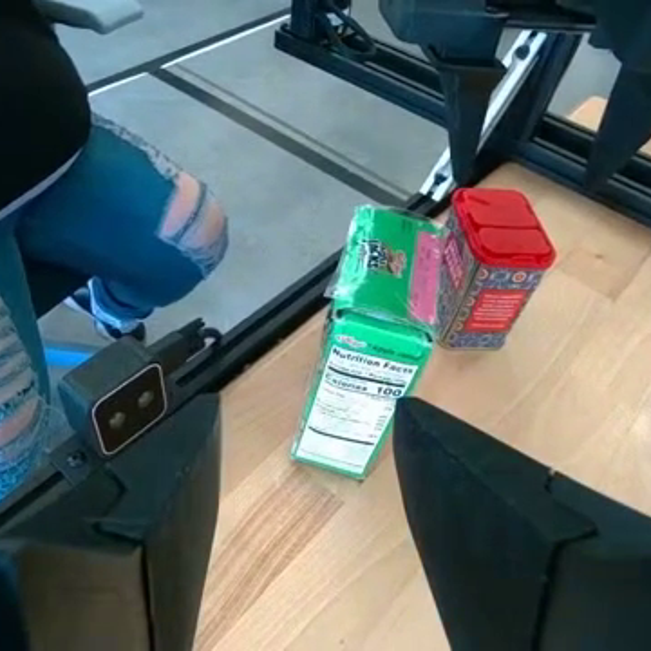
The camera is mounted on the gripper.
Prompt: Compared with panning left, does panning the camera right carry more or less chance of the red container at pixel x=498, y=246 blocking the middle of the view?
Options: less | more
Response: more

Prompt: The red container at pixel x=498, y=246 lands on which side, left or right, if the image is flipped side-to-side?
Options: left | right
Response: left

